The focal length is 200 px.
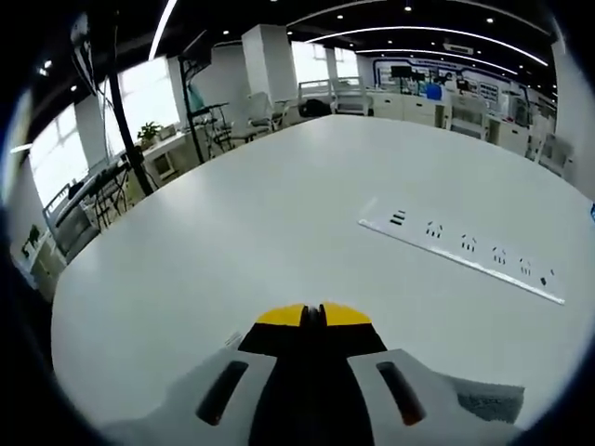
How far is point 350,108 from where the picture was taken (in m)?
2.262

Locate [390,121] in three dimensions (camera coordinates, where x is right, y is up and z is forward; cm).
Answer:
(29.4, 33.7, 59.6)

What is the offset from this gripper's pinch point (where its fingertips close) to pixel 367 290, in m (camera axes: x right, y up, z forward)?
(0.033, 0.000, 0.008)

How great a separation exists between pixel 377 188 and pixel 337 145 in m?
0.202

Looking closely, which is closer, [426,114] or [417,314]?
[417,314]

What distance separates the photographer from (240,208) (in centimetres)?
24.9

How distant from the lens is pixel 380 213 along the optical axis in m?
0.205

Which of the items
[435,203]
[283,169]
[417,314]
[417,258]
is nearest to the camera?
[417,314]

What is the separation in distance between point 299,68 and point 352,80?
303.1 centimetres

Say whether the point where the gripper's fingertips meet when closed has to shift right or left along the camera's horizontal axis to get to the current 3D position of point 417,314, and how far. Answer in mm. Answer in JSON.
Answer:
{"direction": "right", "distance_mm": 66}

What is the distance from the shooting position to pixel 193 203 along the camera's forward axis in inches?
11.13

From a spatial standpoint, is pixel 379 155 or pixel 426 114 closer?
pixel 379 155

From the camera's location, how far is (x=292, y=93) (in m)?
3.725

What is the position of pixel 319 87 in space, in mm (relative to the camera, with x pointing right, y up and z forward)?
(159, 1787, 2320)

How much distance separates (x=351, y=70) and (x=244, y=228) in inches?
283.34

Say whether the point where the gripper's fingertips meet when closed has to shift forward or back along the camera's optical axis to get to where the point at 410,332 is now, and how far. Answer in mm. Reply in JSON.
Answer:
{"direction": "back", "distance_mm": 26}

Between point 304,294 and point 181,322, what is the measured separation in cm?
10.9

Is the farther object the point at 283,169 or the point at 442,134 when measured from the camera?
the point at 442,134

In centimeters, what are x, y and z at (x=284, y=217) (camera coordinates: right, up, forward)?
(-2.6, -0.2, 22.1)

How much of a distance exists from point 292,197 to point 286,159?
0.492 ft

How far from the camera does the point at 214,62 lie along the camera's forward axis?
123.59 inches

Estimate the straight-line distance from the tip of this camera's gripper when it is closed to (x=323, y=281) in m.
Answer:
0.021

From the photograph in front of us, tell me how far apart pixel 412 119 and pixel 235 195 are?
231.5 cm

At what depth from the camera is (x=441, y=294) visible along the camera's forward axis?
0.118m

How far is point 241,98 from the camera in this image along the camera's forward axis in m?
3.974

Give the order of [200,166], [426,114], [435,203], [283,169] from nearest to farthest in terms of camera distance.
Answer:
[435,203]
[283,169]
[200,166]
[426,114]

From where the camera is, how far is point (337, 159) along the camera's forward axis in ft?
1.118
